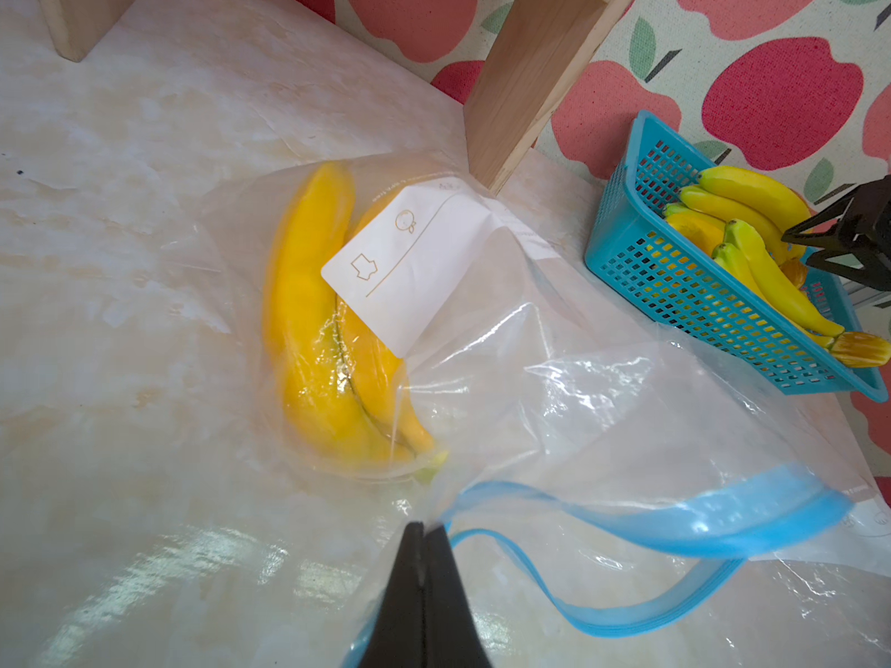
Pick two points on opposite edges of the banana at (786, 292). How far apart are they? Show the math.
True size ≈ 15.5 cm
Edge pixels: (726, 226), (825, 335)
Size in the image = √((825 − 726)² + (335 − 226)²) = 147 px
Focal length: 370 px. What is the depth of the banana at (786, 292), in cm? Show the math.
Depth = focal length × true size ÷ size in the image = 370 × 15.5 ÷ 147 = 39.0 cm
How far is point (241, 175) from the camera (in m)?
0.319
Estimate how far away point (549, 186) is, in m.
0.529
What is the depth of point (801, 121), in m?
0.513
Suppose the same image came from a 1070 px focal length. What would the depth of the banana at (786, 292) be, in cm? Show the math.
Depth = focal length × true size ÷ size in the image = 1070 × 15.5 ÷ 147 = 112.8 cm
